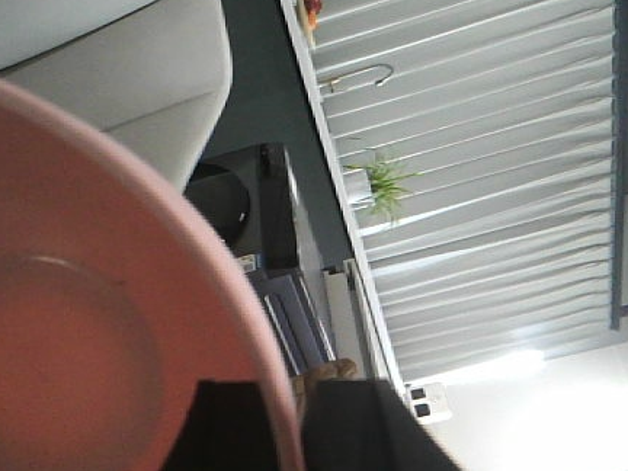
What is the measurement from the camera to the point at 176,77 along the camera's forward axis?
102.6cm

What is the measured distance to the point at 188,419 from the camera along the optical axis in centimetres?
10.4

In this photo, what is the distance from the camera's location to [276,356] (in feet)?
0.349

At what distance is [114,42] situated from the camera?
0.986m

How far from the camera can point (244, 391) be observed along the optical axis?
110mm

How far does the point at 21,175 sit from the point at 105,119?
0.916 m

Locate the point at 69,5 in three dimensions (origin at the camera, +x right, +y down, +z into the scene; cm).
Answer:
(-32.0, -30.0, 92.8)

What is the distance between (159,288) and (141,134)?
2.993 ft

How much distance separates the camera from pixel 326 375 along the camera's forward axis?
171.1 cm

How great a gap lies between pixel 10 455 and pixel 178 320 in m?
0.058

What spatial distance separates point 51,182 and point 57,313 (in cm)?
3.6

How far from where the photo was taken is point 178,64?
3.354 feet

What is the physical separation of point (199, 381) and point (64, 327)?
60 millimetres

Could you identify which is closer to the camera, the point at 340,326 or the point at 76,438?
the point at 76,438

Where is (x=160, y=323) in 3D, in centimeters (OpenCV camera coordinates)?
(-3.3, 1.9, 15.3)

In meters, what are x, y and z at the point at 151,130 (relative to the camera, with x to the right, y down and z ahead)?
(-0.234, -0.152, 1.024)

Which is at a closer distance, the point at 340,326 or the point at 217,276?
the point at 217,276

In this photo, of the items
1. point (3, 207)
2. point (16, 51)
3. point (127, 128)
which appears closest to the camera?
point (3, 207)

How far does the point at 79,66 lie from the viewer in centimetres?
98.1

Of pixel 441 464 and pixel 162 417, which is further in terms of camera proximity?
pixel 162 417

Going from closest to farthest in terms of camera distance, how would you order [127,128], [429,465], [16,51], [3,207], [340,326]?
1. [429,465]
2. [3,207]
3. [16,51]
4. [127,128]
5. [340,326]

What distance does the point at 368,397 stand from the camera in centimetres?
11.1
